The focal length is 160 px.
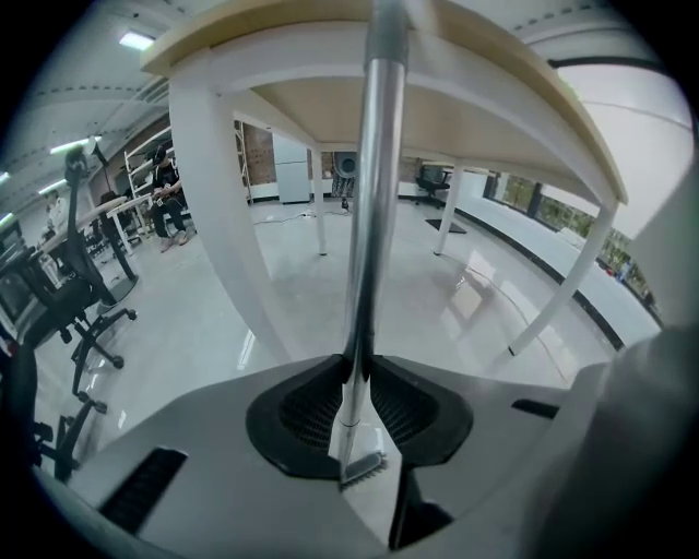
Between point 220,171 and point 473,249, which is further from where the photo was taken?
point 473,249

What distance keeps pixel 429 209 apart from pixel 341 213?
4.806 ft

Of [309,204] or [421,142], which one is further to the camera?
[309,204]

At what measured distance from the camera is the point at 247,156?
7.254 feet

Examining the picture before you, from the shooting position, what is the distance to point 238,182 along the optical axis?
0.134 metres

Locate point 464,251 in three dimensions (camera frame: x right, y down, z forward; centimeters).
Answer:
(94.4, -23.2, 121.9)

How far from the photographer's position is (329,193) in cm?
276.2

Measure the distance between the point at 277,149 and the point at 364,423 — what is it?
2.863 meters

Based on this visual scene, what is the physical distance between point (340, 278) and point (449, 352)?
0.609 meters

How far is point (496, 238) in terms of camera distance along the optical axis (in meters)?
1.578

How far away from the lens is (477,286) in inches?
33.55

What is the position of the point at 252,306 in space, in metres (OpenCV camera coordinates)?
(-0.133, 0.036, 0.201)

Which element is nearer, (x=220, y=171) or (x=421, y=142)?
(x=220, y=171)

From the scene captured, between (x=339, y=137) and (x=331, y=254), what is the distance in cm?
67.8

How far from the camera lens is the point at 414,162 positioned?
8.103ft

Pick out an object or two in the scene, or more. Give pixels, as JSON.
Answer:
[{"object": "broom handle", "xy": [377, 198]}]

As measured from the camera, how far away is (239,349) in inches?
20.34

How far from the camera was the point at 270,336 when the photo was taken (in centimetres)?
24.6
